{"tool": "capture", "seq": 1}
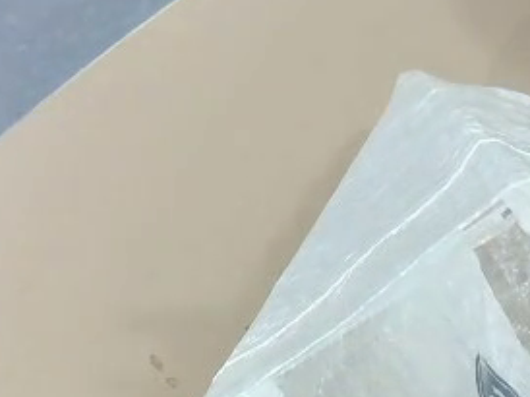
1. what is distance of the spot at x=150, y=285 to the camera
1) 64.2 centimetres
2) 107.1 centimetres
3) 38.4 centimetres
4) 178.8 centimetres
3) 38.4 centimetres
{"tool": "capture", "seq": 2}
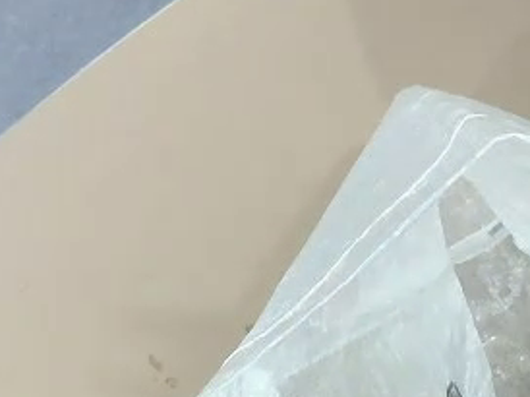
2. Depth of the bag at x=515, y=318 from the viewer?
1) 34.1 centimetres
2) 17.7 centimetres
1) 34.1 centimetres
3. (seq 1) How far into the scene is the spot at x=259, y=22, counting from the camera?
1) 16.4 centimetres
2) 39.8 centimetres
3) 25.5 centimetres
2) 39.8 centimetres
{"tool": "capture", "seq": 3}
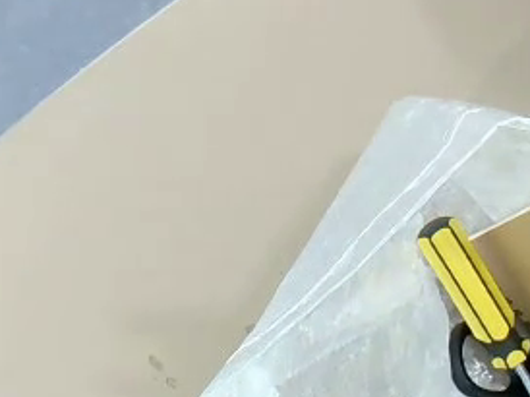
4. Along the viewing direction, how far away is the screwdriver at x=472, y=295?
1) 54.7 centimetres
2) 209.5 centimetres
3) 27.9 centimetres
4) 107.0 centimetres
3) 27.9 centimetres
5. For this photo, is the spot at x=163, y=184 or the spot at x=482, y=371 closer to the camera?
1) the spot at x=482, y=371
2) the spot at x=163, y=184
1) the spot at x=482, y=371
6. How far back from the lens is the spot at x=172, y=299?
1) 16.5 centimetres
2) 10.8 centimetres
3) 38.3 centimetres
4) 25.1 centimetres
3) 38.3 centimetres
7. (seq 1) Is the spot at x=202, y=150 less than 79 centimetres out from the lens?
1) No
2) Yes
2) Yes
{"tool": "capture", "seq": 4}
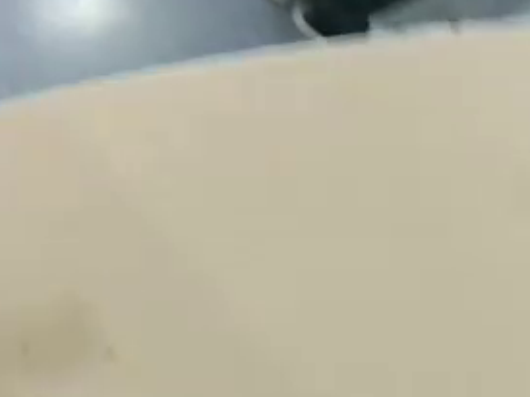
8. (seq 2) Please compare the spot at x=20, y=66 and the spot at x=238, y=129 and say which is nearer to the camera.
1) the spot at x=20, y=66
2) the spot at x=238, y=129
2) the spot at x=238, y=129
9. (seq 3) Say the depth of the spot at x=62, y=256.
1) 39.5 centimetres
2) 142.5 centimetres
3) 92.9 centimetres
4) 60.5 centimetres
1) 39.5 centimetres
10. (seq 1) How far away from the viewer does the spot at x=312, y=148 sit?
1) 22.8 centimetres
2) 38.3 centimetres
2) 38.3 centimetres
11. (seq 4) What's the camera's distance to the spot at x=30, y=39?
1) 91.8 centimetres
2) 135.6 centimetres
2) 135.6 centimetres
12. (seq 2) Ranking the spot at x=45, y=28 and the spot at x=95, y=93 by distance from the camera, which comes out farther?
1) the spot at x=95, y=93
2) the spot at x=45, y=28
2) the spot at x=45, y=28
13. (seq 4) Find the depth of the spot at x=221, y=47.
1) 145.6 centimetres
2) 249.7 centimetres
1) 145.6 centimetres
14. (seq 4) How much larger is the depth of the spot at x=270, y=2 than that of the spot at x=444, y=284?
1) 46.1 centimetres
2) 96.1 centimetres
2) 96.1 centimetres
